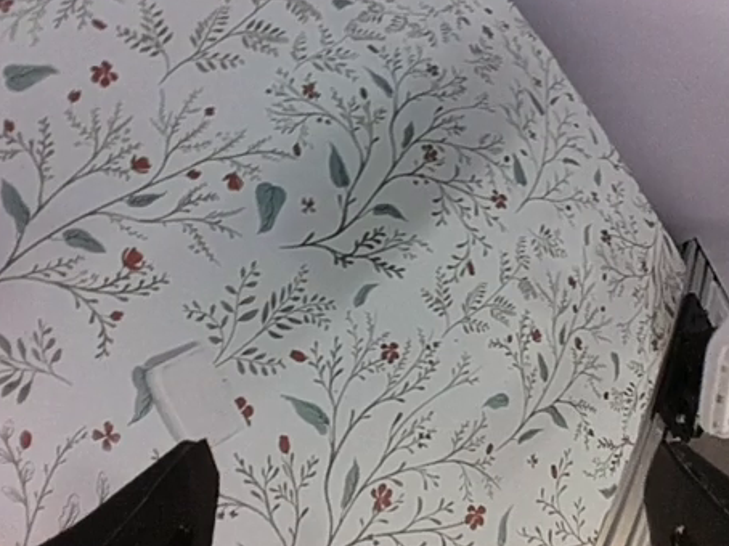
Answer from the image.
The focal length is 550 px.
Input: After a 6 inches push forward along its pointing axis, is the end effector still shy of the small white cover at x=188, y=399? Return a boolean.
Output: False
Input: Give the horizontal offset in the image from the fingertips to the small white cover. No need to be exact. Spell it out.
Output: Five inches to the left.
